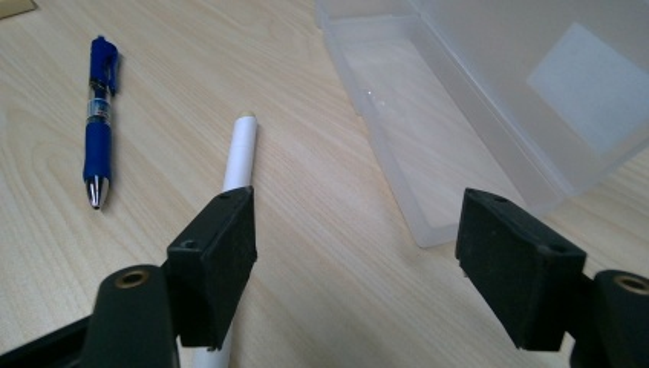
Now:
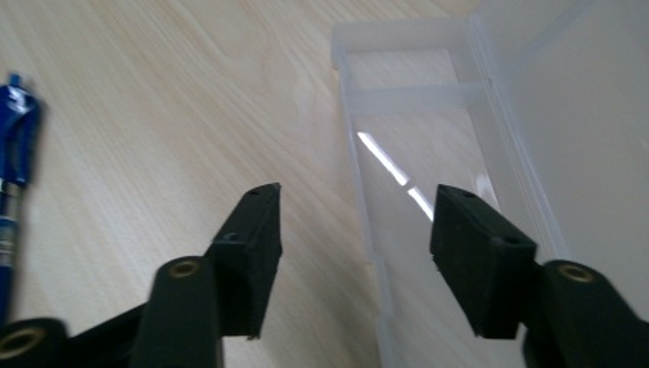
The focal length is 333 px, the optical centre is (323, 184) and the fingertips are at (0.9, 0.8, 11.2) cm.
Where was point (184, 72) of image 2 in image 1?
[216, 35]
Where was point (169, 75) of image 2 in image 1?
[205, 37]
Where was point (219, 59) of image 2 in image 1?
[239, 27]
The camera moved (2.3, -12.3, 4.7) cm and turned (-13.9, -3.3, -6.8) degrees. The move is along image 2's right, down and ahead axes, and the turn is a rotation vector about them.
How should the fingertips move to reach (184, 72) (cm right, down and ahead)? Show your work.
Match in image 1: (216, 35)
Lens distortion: small
With the camera's turn undone = (216, 35) rotated by (13.9, 3.3, 6.8) degrees = (248, -85)
Disparity in y = -85 - 72 = -157 px
Pixels from centre = -85 - 184 = -269 px
Depth = (focal length * move down - pixels from centre * move ahead) / disparity = (333 * (-12.3) - (-269) * 4.7) / (-157) = (-4095.9 - (-1264.3)) / (-157) = -2831.6 / (-157) = 18.0 cm
Right of the camera = (x - centre x) * depth / focal length = (184 - 323) * 18.0 / 333 = -7.5 cm
Down from the camera = (y - centre y) * depth / focal length = (72 - 184) * 18.0 / 333 = -6.1 cm
Offset = (right, down, depth) - fingertips = (-7.5, -6.1, 18.0) - (0.9, 0.8, 11.2) = (-8.4, -6.9, 6.8) cm
Would the fingertips close on that exact spot? no
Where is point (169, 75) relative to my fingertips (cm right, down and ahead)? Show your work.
Match in image 1: (205, 37)
Lens distortion: small
With the camera's turn undone = (205, 37) rotated by (13.9, 3.3, 6.8) degrees = (235, -84)
Disparity in y = -84 - 75 = -159 px
Pixels from centre = -84 - 184 = -268 px
Depth = (focal length * move down - pixels from centre * move ahead) / disparity = (333 * (-12.3) - (-268) * 4.7) / (-159) = (-4095.9 - (-1259.6)) / (-159) = -2836.3 / (-159) = 17.8 cm
Right of the camera = (x - centre x) * depth / focal length = (169 - 323) * 17.8 / 333 = -8.2 cm
Down from the camera = (y - centre y) * depth / focal length = (75 - 184) * 17.8 / 333 = -5.8 cm
Offset = (right, down, depth) - fingertips = (-8.2, -5.8, 17.8) - (0.9, 0.8, 11.2) = (-9.1, -6.6, 6.6) cm
Would the fingertips close on that exact spot? no
